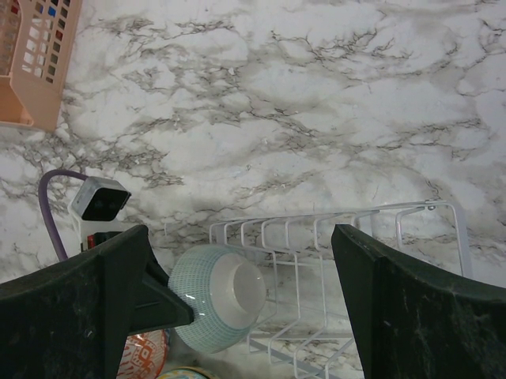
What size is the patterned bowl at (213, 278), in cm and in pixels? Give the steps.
Real span ~ 9.9 cm
Opposite edges: (210, 245), (226, 347)
Span in pixels = sqrt((226 - 210)**2 + (347 - 245)**2) = 103 px
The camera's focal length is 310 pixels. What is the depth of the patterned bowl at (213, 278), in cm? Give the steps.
Distance = focal length * real span / span in pixels = 310 * 9.9 / 103 = 29.8 cm
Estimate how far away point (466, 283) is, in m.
0.077
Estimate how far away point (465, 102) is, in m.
0.390
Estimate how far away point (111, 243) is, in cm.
11.8
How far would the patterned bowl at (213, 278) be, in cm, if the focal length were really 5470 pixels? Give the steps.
Distance = focal length * real span / span in pixels = 5470 * 9.9 / 103 = 525.8 cm
